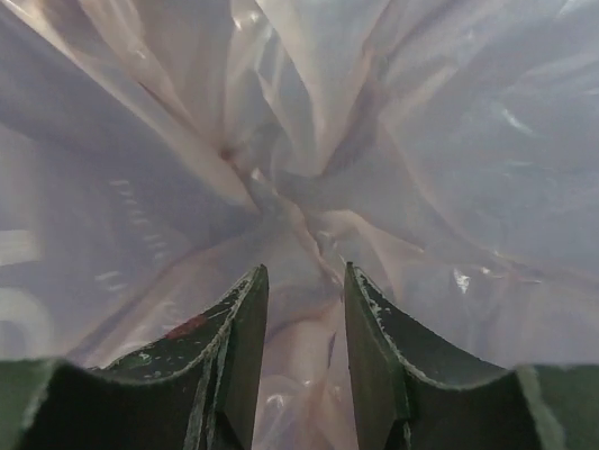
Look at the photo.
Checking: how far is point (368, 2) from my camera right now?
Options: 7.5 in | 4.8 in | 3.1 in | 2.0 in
4.8 in
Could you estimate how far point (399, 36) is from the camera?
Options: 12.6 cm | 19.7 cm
12.6 cm
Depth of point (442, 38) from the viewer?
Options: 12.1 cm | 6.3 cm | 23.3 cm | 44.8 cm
12.1 cm
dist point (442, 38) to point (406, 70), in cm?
1.4 cm.
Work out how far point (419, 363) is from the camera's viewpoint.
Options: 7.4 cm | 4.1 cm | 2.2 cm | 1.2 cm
7.4 cm
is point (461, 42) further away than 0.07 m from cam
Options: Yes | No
Yes
